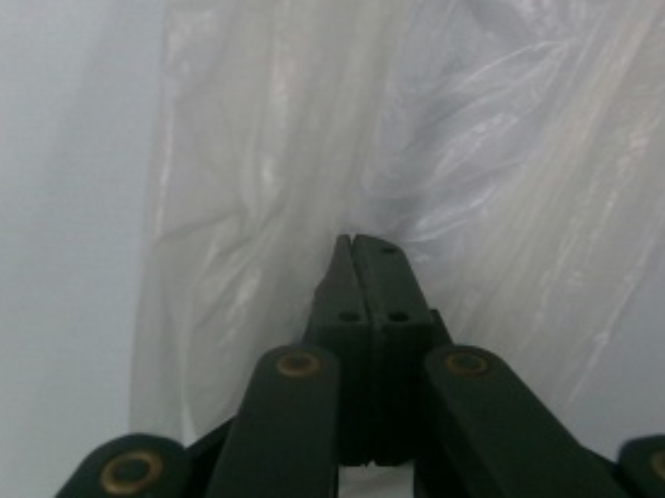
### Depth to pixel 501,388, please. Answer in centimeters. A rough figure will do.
about 7 cm

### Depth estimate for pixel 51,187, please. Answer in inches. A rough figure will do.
about 6 in

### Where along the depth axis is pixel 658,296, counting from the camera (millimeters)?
about 132 mm

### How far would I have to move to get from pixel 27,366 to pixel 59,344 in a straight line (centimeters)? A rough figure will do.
about 1 cm

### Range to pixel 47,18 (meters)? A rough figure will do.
about 0.15 m

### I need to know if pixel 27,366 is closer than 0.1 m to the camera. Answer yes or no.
no

